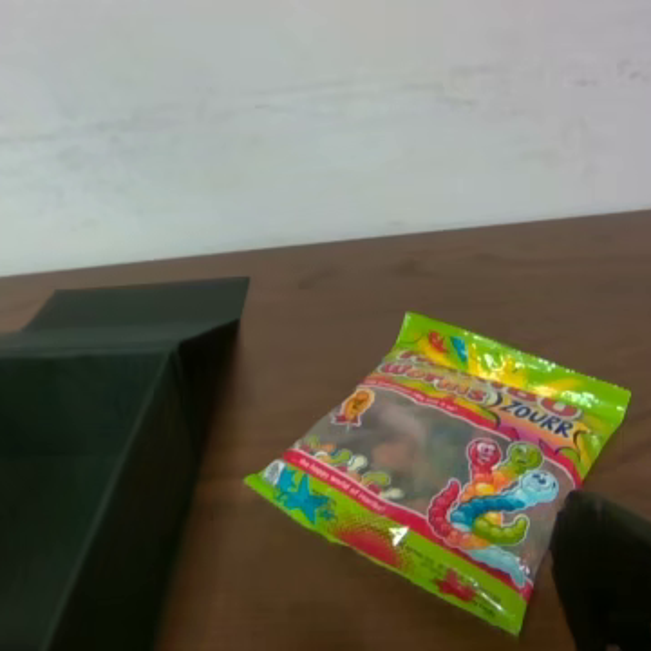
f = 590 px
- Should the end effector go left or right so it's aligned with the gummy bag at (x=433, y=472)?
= right
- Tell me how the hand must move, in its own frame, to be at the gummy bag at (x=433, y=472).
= right 8.2 centimeters, down 11.6 centimeters, forward 16.1 centimeters
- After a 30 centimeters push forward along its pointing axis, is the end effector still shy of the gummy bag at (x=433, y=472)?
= no
